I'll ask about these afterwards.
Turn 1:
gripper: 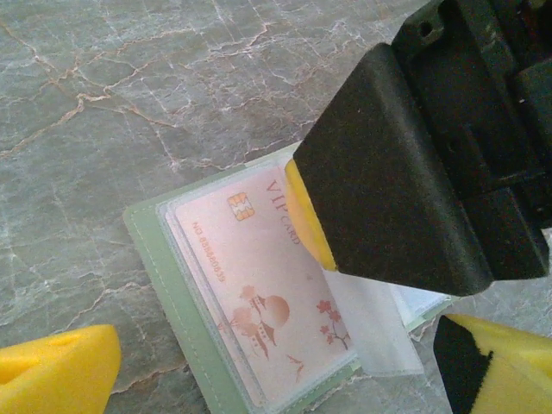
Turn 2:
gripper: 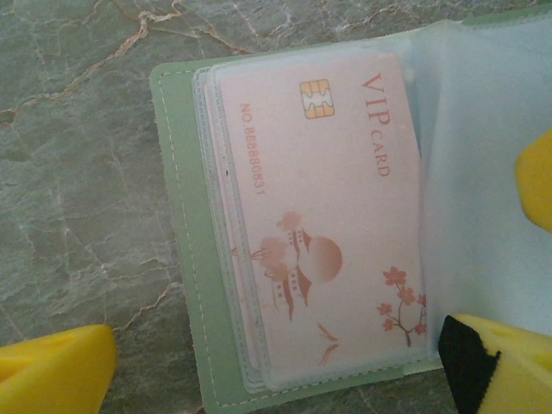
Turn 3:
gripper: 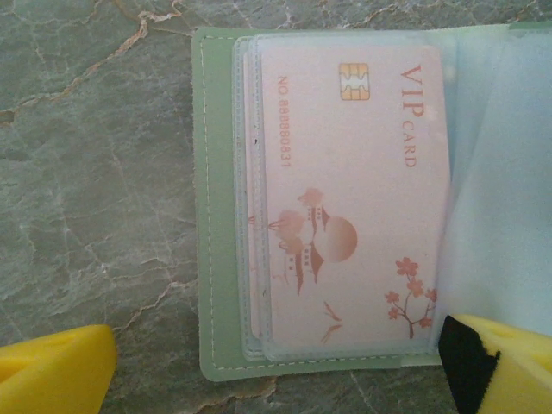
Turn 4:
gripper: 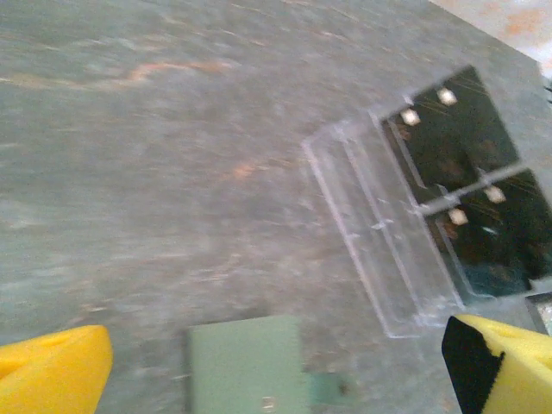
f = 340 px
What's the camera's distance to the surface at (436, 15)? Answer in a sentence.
The surface at (436, 15) sits about 50.4 cm away.

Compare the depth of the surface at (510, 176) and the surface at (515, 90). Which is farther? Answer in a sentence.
The surface at (515, 90) is the more distant one.

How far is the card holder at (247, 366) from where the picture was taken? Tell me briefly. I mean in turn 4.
Roughly 24.6 cm from the viewpoint.

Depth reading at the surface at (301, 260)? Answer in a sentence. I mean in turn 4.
I'd estimate 28.9 cm.

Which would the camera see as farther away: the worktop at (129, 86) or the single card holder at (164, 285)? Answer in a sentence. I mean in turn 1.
I think the worktop.

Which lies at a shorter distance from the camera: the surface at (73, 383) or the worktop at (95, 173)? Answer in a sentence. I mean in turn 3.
The surface at (73, 383) is closer.

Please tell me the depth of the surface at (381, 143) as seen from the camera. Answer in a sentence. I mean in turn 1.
The camera is 7.7 cm from the surface at (381, 143).

